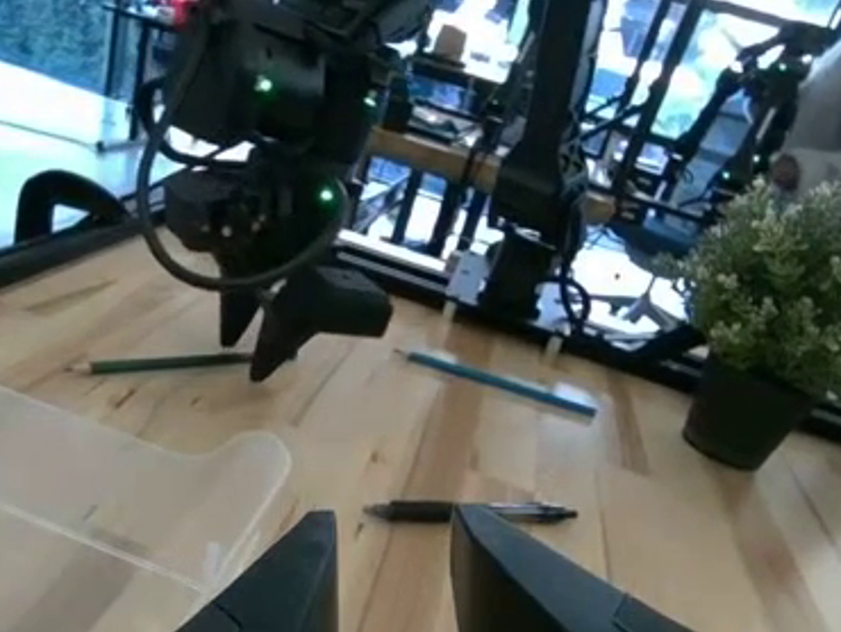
Would the hand remain short of the black pen following a 600 millimeters forward move along its axis? Answer yes or no.

No.

Along the approach direction, how far must the gripper still advance to reach the pencil near (x=203, y=360), in mm? Just the number.

398

left or right for the black pen

right

